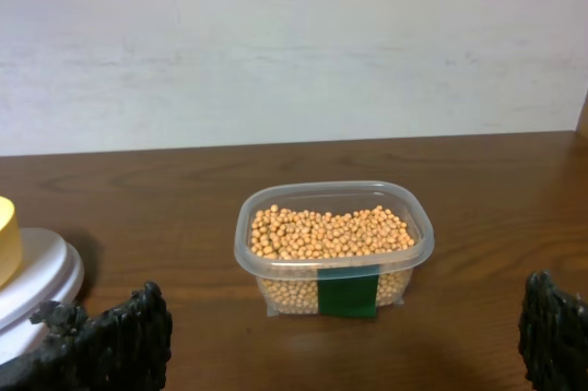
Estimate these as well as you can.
Estimate the distance from the fingertips to the white scale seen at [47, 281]. Round it. -> 12 inches
